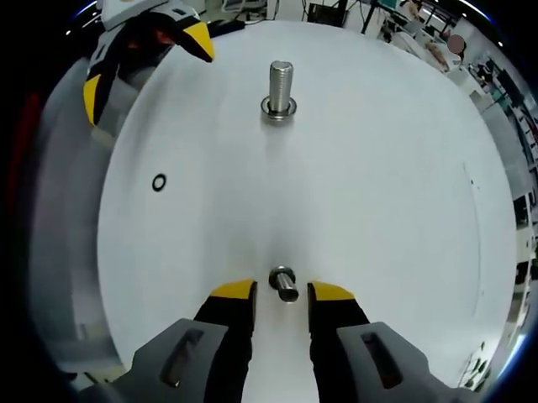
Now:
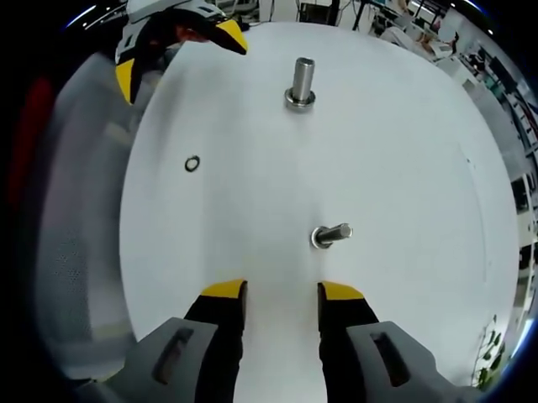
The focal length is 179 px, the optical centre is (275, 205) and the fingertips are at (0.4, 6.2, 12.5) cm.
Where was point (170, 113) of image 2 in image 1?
[147, 123]
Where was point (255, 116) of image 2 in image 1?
[228, 129]
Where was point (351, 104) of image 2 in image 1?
[342, 114]
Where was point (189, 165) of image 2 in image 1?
[157, 184]
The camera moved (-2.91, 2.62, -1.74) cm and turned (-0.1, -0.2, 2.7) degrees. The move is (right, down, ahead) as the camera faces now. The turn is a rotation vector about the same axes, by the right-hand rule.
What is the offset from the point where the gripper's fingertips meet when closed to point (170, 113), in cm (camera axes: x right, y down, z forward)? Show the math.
Match in image 1: (147, 123)
Lens distortion: too large to triangulate
Depth by eye ≈ 19.4 cm
Right of the camera ≈ -14.7 cm
Down from the camera ≈ -12.9 cm
From the fingertips = (right, down, depth) - fingertips = (-14.7, -12.9, 19.4) - (0.4, 6.2, 12.5) = (-15.1, -19.1, 6.9) cm
Between the fingers? no
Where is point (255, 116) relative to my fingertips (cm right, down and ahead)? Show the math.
Match in image 1: (228, 129)
Lens distortion: too large to triangulate
Depth by eye ≈ 18.8 cm
Right of the camera ≈ -2.2 cm
Down from the camera ≈ -10.4 cm
From the fingertips = (right, down, depth) - fingertips = (-2.2, -10.4, 18.8) - (0.4, 6.2, 12.5) = (-2.6, -16.6, 6.3) cm
Between the fingers? no
